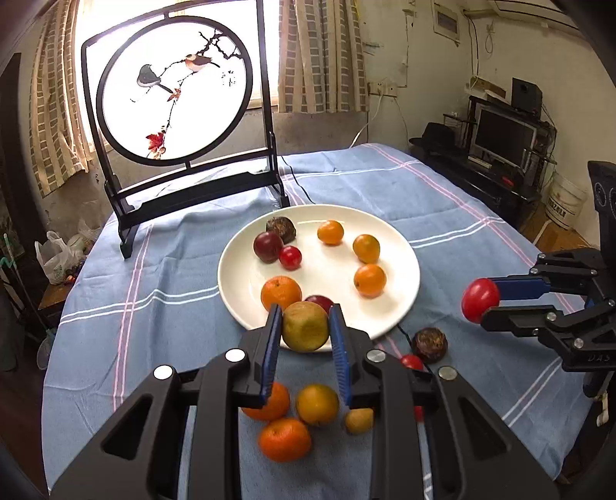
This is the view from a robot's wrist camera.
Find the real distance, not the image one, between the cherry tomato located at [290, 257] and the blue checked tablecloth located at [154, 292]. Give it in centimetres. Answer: The blue checked tablecloth located at [154, 292] lies at a distance from the cherry tomato located at [290, 257] of about 19.8 centimetres.
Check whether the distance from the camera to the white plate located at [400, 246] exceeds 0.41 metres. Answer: Nope.
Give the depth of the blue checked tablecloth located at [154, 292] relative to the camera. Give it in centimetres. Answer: The distance between the lens and the blue checked tablecloth located at [154, 292] is 27.8 centimetres.
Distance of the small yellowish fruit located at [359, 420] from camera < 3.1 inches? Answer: Nope.
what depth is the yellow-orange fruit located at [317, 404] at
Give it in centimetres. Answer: From the viewpoint of this photo, the yellow-orange fruit located at [317, 404] is 16.4 centimetres away.
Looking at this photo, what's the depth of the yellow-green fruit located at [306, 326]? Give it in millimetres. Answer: The estimated depth of the yellow-green fruit located at [306, 326] from the camera is 112 millimetres.
